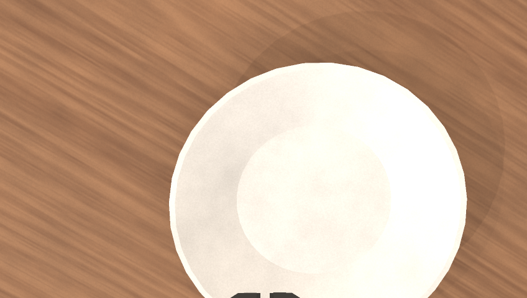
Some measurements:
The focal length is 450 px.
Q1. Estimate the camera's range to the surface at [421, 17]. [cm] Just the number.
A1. 23.4

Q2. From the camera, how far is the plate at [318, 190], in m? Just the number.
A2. 0.249

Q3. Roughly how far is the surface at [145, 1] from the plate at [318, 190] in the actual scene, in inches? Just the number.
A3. 5.3

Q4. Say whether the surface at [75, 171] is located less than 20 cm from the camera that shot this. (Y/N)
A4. N

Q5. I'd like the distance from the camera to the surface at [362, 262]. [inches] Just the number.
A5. 10.1

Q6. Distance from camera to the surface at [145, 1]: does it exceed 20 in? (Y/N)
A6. N

